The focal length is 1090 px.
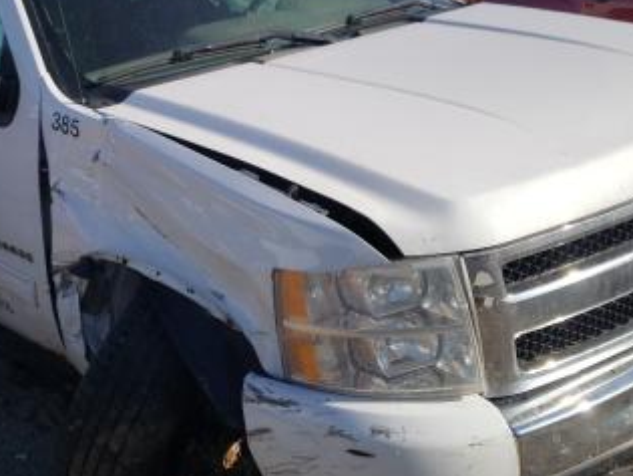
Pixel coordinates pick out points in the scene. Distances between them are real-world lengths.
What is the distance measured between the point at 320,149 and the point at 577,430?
884 millimetres

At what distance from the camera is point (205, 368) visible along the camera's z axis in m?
2.81

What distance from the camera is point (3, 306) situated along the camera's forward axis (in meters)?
3.89

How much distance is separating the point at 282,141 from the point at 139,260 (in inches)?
21.8

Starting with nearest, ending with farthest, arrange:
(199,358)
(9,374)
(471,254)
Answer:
(471,254) → (199,358) → (9,374)

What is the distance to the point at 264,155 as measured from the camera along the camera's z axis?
2.67m

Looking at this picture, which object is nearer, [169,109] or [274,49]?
[169,109]

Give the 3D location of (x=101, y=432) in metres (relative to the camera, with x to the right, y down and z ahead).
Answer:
(-0.61, 0.56, 3.08)

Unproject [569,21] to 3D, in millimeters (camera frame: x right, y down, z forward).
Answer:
(890, -765, 3889)

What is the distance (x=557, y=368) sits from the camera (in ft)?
8.39

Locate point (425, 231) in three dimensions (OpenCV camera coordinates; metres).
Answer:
(0.23, -0.01, 2.38)

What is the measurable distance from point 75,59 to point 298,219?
129cm

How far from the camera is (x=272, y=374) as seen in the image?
256 cm

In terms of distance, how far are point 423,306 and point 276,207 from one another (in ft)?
1.33

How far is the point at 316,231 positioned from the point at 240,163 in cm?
36

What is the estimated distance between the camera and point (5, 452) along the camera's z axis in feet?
12.6

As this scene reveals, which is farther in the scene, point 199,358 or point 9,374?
point 9,374

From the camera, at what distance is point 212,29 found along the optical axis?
3.66 meters

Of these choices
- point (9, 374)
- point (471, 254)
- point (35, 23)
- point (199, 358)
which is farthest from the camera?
point (9, 374)

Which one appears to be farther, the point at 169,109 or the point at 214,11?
the point at 214,11

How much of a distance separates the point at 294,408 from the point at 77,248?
1.05 metres

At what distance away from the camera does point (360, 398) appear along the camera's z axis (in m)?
2.46

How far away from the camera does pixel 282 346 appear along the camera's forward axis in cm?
253
